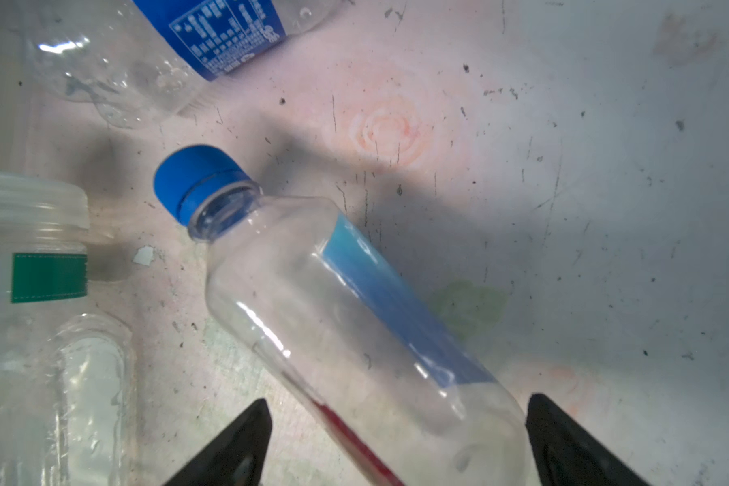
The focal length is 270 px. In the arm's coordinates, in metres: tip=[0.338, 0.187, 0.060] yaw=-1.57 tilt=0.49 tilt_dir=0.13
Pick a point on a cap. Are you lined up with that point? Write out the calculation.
Cap: at (198, 169)
Spot straight below the gripper: (398, 361)
Gap right in the picture ≈ -0.075 m
Gap up in the picture ≈ 0.081 m
Picture right, in the arm's axes = (cos(yaw), sin(yaw)) = (cos(-1.57), sin(-1.57)) = (0.001, -1.000)
Picture up, in the arm's axes = (-sin(yaw), cos(yaw)) = (1.000, 0.001)
Move = gap right · picture right + gap up · picture up = -0.075 · (0.001, -1.000) + 0.081 · (1.000, 0.001) = (0.081, 0.075) m
Goal = tip + move = (0.338, 0.187) + (0.081, 0.075) = (0.419, 0.262) m
Distance to move = √(0.081² + 0.075²) = 0.110 m
Lined up (within 0.02 m)? 0.110 ≥ 0.02, so no
